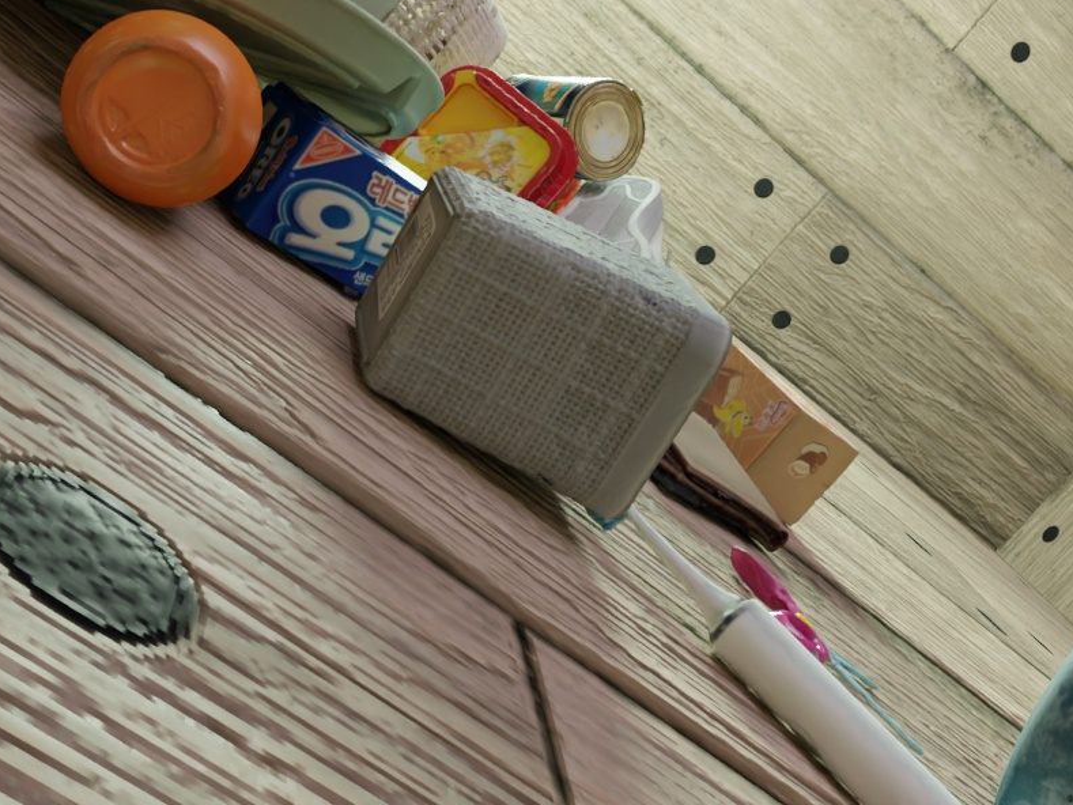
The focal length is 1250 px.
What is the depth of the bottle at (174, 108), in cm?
47.5
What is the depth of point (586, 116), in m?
0.89
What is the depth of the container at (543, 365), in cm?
48.6
